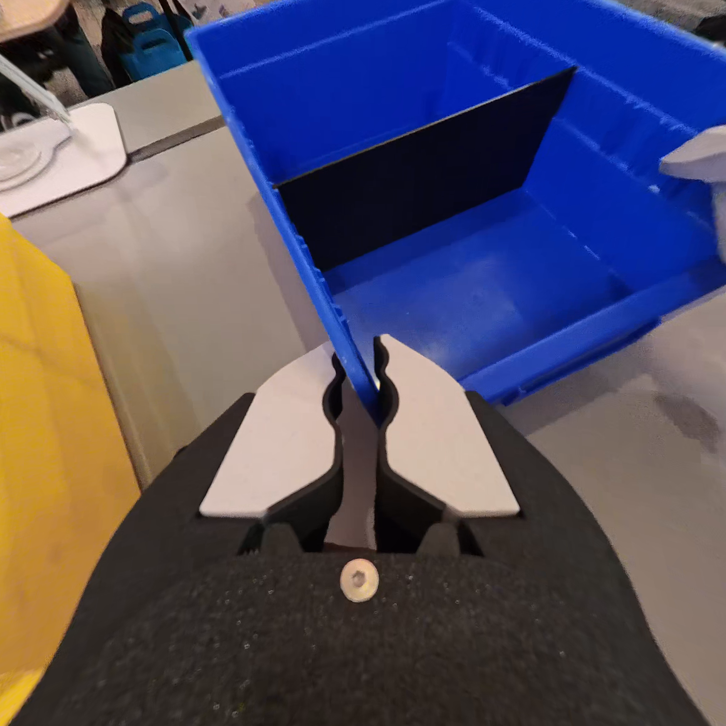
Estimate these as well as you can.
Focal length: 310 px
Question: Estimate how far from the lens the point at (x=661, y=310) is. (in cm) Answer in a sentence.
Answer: Looking through the camera, the point at (x=661, y=310) is about 13.9 cm away.

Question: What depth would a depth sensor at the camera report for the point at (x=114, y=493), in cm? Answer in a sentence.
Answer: The z-distance from the camera to the point at (x=114, y=493) is 16.0 cm.

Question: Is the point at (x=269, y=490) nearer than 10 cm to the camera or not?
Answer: Yes.

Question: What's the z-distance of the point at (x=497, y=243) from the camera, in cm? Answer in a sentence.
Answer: The point at (x=497, y=243) lies at roughly 23.1 cm from the camera.

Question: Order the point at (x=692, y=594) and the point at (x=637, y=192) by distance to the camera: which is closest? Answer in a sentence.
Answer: In the comparison between the point at (x=692, y=594) and the point at (x=637, y=192), the closer to the camera is the point at (x=692, y=594).

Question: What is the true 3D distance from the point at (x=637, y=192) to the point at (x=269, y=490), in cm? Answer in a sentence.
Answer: The vector from the point at (x=637, y=192) to the point at (x=269, y=490) has a length of 25.1 cm.

